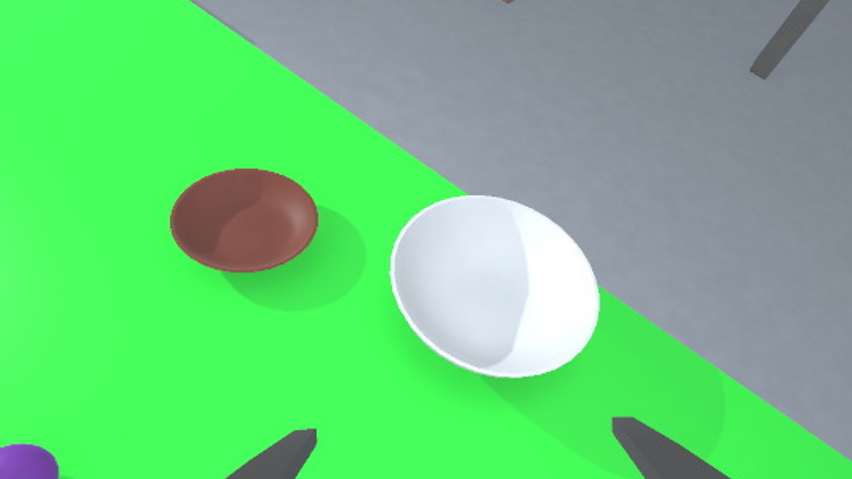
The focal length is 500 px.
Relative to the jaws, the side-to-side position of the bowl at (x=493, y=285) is 1.2 inches right.
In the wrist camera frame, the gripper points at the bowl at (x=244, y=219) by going up.
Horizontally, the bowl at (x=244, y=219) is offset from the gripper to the left.
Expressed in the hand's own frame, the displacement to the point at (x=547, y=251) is 3.1 inches right, 1.1 inches up and 13.0 inches forward.
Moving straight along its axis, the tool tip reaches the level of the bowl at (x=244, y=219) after 12.4 inches.
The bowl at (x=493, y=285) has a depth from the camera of 17.9 inches.
